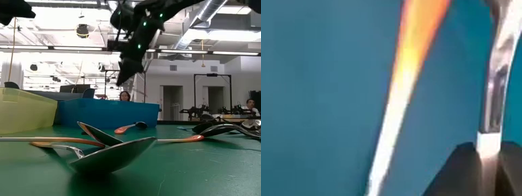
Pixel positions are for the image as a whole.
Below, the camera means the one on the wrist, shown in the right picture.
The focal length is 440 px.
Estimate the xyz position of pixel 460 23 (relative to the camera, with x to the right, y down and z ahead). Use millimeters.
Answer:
(42, -44, 259)

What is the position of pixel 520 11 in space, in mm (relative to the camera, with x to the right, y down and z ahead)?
(29, -19, 96)

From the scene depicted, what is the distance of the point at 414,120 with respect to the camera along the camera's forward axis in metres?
0.254

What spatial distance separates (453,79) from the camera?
26.4 centimetres

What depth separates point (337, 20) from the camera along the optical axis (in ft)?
0.787

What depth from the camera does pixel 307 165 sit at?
23.1cm

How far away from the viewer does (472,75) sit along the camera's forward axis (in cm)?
26.8

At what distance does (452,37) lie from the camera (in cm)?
26.4

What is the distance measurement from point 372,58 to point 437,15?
0.162 ft

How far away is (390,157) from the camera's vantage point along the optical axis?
0.246m

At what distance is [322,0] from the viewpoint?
0.777 ft

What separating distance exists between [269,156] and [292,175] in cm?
1.5

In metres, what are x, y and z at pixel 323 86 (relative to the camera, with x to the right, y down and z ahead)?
(-0.035, -0.006, 0.236)

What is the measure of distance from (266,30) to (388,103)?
0.246 feet

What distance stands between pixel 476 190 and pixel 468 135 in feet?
0.628

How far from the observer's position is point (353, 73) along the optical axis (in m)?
0.243
